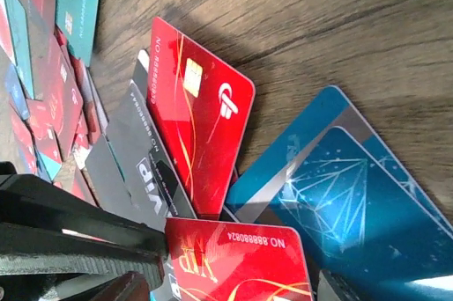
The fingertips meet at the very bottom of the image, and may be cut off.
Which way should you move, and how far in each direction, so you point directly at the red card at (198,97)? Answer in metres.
In the plane at right angles to the fingers, the tool must move to align with the red card at (198,97) by 0.012 m to the left and 0.044 m up.

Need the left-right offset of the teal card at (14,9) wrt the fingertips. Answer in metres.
With respect to the gripper tips, the lateral displacement of the teal card at (14,9) is 0.175 m to the left.

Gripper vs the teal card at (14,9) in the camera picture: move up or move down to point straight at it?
To face the teal card at (14,9) head-on, the arm should shift in its camera frame up.

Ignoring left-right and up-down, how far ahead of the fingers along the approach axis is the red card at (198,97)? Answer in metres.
The along-axis distance from the fingertips to the red card at (198,97) works out to 0.042 m.

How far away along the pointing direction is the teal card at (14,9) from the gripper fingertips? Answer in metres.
The forward distance from the fingertips along the gripper's pointing direction to the teal card at (14,9) is 0.226 m.

